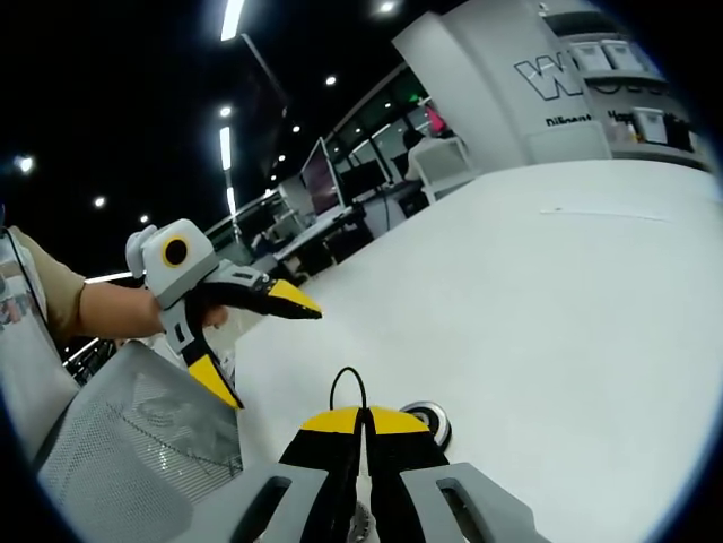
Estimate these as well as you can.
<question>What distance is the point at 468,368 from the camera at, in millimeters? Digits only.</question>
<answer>174</answer>
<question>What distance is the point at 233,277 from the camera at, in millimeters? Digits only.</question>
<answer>201</answer>
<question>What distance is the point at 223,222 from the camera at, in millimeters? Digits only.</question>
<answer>4072</answer>
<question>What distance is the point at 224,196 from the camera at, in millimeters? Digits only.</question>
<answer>3655</answer>
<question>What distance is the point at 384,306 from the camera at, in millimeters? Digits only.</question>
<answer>330</answer>
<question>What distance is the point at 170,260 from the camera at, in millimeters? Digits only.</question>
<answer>158</answer>
